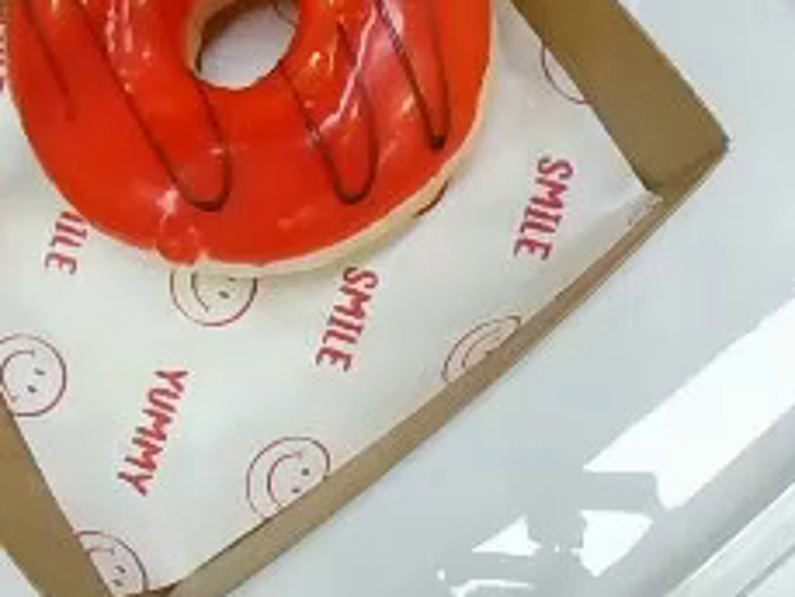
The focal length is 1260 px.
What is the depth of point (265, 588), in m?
0.24
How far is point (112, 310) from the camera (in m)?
0.25
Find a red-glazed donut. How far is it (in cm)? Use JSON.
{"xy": [275, 171], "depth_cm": 21.7}
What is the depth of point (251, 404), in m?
0.24
